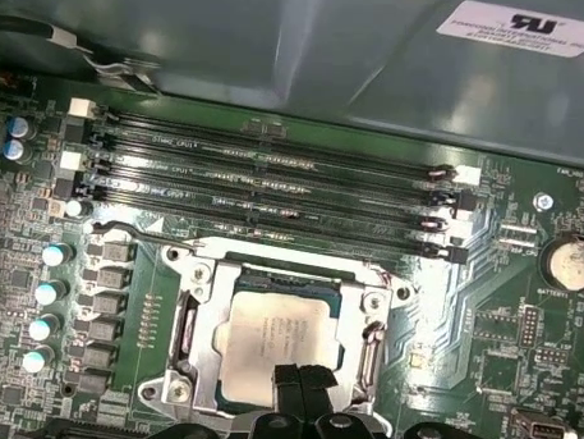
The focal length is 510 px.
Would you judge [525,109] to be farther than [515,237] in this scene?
No

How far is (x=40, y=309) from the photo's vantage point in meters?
0.198

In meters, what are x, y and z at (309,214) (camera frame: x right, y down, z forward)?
(0.007, -0.002, 0.205)

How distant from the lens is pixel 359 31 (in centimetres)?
11.2

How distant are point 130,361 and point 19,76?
12.3 cm

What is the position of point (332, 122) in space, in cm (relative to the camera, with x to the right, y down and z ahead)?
(1.7, -4.0, 20.6)

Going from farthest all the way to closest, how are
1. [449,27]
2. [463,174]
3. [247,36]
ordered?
[463,174] → [247,36] → [449,27]

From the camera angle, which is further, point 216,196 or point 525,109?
point 216,196

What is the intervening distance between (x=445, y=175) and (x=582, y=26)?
0.352 feet

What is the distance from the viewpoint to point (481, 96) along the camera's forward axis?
14.7 centimetres

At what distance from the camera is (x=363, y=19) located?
10.5 centimetres

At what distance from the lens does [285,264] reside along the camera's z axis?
20.3 cm

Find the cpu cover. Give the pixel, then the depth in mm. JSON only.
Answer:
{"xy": [187, 333], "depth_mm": 199}

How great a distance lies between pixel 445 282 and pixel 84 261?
146 mm

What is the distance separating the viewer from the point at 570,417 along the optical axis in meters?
0.217

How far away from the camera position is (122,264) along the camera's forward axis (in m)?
0.200

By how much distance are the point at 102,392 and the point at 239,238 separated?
0.079m

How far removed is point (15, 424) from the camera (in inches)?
7.81
